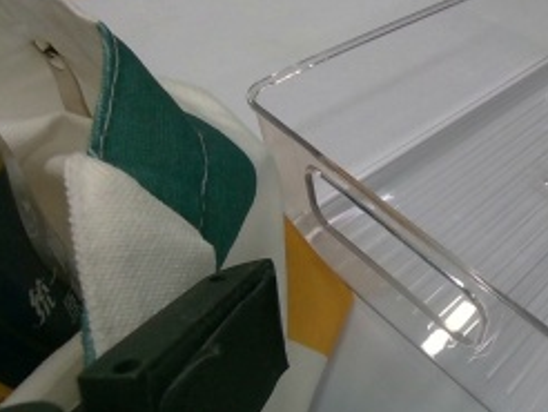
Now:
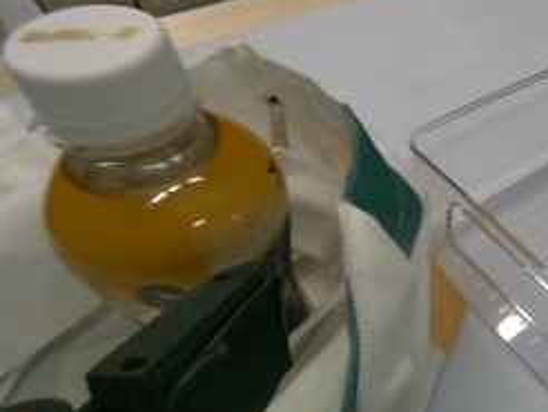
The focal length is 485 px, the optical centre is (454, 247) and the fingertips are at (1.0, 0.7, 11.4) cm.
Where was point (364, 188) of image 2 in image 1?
[126, 137]
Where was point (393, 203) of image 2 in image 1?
[189, 161]
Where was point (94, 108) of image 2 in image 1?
out of view
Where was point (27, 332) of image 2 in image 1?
out of view
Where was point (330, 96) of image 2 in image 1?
[82, 17]
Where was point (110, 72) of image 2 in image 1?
out of view
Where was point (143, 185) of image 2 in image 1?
out of view
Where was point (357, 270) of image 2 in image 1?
[89, 251]
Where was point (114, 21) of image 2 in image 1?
out of view
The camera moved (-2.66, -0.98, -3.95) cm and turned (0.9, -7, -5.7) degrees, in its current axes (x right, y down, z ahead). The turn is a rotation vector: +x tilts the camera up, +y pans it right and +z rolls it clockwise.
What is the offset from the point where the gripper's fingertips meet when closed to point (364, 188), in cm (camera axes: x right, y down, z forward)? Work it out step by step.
Match in image 1: (126, 137)
Lens distortion: small
Without the rotation = (126, 137) rotated by (-0.9, 7, 5.7) degrees = (218, 125)
Parallax in x = 218 − 364 = -146 px
Pixels from centre = 218 − 454 = -236 px
Depth = (focal length × move right − pixels from centre × move ahead) ÷ parallax = (485 × (-2.66) − (-236) × (-3.95)) ÷ (-146) = (-1290.1 − 932.2) ÷ (-146) = -2222.3 ÷ (-146) = 15.2 cm
Right of the camera = (x − centre x) × depth ÷ focal length = (364 − 454) × 15.2 ÷ 485 = -2.8 cm
Down from the camera = (y − centre y) × depth ÷ focal length = (188 − 247) × 15.2 ÷ 485 = -1.8 cm
Offset = (right, down, depth) − fingertips = (-2.8, -1.8, 15.2) − (1.0, 0.7, 11.4) = (-3.8, -2.5, 3.8) cm
Between the fingers? no
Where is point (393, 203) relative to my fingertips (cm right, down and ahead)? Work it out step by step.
Match in image 1: (189, 161)
Lens distortion: small
Without the rotation = (189, 161) rotated by (-0.9, 7, 5.7) degrees = (271, 152)
Parallax in x = 271 − 393 = -122 px
Pixels from centre = 271 − 454 = -183 px
Depth = (focal length × move right − pixels from centre × move ahead) ÷ parallax = (485 × (-2.66) − (-183) × (-3.95)) ÷ (-122) = (-1290.1 − 722.85) ÷ (-122) = -2012.95 ÷ (-122) = 16.5 cm
Right of the camera = (x − centre x) × depth ÷ focal length = (393 − 454) × 16.5 ÷ 485 = -2.1 cm
Down from the camera = (y − centre y) × depth ÷ focal length = (203 − 247) × 16.5 ÷ 485 = -1.5 cm
Offset = (right, down, depth) − fingertips = (-2.1, -1.5, 16.5) − (1.0, 0.7, 11.4) = (-3.1, -2.2, 5.1) cm
Between the fingers? no
